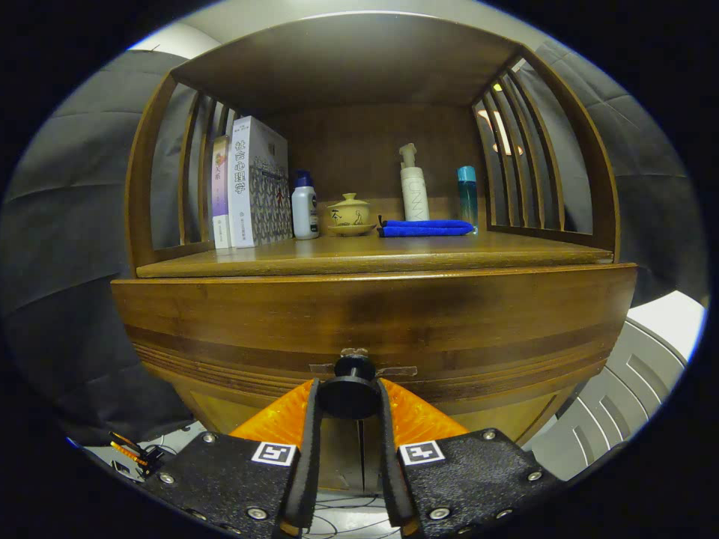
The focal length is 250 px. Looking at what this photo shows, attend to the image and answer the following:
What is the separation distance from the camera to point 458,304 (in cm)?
13.8

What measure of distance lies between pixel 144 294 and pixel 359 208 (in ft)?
1.095

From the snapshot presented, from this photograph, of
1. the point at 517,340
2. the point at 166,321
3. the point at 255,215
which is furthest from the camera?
the point at 255,215

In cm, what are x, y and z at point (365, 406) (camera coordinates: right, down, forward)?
(0.4, 8.6, 11.6)

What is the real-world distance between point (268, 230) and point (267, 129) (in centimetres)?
21.5

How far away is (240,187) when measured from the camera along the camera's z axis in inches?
12.30

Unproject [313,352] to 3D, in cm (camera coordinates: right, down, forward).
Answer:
(-3.1, 6.4, 15.4)

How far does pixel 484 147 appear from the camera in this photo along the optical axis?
16.69 inches

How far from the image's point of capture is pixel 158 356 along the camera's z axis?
0.570 feet

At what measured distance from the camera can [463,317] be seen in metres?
0.139

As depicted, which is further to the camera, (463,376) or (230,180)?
(230,180)

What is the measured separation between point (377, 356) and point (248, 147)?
1.175ft

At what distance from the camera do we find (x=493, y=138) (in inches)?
15.08

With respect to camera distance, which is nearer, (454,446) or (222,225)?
(454,446)

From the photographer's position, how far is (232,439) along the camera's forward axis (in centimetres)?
6.0

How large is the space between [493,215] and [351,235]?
1.013 ft

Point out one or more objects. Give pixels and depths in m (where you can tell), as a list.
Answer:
- teal bottle (468, 193): 0.394 m
- tall pump bottle (413, 188): 0.408 m
- small white bottle (304, 206): 0.384 m
- folded blue cloth (425, 227): 0.343 m
- countertop (377, 257)
- dark round drawer knob (352, 389): 0.118 m

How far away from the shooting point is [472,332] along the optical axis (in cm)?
14.1
